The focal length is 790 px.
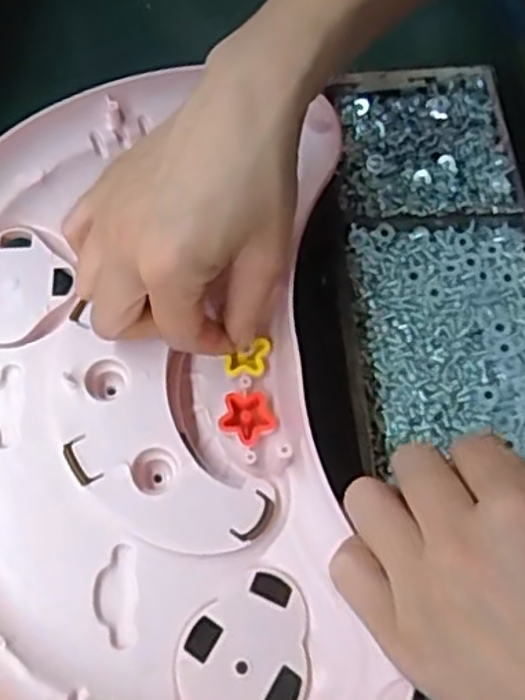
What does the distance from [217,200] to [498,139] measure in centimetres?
20.3

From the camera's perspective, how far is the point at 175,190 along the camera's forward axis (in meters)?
0.329

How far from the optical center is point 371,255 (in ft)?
1.370

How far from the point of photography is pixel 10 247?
0.413m

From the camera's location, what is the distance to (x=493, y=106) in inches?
17.99

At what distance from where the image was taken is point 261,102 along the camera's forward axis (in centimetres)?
31.8

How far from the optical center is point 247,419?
39.5 cm

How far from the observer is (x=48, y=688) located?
32.9cm

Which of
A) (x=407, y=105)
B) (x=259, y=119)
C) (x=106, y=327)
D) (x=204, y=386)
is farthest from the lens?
(x=407, y=105)

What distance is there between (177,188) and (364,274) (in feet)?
0.418

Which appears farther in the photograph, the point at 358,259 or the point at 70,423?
the point at 358,259

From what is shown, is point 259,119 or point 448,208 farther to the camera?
point 448,208

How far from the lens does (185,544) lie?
36.0cm

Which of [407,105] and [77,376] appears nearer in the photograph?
[77,376]

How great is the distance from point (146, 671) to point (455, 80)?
354 mm

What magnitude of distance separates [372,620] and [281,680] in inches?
2.75

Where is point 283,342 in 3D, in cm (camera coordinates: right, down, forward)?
(1.0, -0.4, 41.4)

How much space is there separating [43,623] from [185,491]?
3.18 inches

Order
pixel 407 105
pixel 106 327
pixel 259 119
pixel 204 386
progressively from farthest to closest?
pixel 407 105, pixel 204 386, pixel 106 327, pixel 259 119

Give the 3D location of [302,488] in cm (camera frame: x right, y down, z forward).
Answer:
(1.7, 5.9, 35.5)

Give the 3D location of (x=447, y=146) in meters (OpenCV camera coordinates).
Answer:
(0.104, -0.115, 0.448)

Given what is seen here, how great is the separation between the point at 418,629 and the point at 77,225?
0.225m

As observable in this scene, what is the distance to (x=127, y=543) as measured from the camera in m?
0.360
